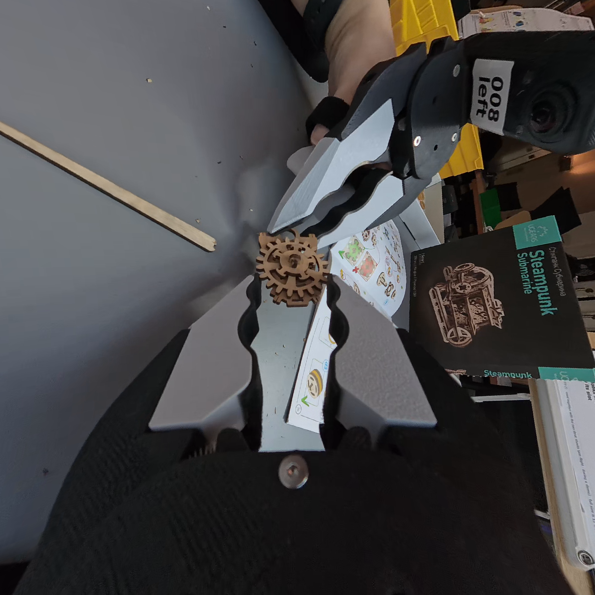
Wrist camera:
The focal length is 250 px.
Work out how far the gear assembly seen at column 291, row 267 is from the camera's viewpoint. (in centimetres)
About 14 centimetres
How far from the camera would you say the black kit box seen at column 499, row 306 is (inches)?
About 12 inches
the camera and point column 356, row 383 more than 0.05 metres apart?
Yep
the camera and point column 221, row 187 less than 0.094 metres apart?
Nope
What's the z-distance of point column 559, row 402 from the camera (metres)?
About 0.32 metres
